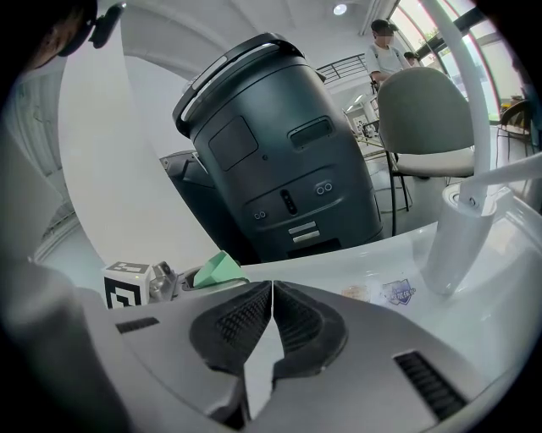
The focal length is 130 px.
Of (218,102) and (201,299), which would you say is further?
(218,102)

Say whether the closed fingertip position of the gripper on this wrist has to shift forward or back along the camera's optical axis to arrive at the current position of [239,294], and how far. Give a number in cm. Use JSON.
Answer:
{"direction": "back", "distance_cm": 2.8}

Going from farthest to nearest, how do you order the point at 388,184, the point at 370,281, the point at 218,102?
1. the point at 388,184
2. the point at 218,102
3. the point at 370,281

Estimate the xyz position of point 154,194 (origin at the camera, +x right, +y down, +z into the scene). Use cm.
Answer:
(-28.0, -5.3, 23.7)

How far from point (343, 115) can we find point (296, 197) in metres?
0.30

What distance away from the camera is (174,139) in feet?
2.03

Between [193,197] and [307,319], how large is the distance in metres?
0.72

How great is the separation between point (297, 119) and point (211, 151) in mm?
296

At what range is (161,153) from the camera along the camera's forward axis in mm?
567

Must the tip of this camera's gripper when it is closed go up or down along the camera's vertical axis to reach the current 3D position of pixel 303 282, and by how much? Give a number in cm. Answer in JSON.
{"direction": "down", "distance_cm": 5.5}

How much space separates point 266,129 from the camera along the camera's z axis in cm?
31.5

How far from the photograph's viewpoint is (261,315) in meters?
0.08

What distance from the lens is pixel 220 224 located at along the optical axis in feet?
2.30

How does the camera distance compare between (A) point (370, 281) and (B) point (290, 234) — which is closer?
(A) point (370, 281)

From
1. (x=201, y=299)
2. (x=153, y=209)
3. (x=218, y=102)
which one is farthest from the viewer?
(x=218, y=102)

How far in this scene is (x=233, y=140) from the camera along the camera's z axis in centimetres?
34.9

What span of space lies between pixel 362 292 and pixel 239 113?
0.49 meters

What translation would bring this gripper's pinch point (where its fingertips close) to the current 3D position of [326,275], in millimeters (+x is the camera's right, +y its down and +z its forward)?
(91, 38, 73)

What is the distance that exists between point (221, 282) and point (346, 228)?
40.6 cm

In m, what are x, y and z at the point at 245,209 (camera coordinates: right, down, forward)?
(-0.100, -0.026, 0.458)

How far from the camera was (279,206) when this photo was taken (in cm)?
41.5

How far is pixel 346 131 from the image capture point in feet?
0.97

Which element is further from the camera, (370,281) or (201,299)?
(370,281)

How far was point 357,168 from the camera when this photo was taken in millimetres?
329

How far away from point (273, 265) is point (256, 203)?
0.804ft

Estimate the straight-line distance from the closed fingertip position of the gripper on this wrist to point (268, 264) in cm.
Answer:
15.1

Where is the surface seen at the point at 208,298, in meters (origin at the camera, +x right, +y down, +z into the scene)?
(-0.039, 0.050, 0.065)
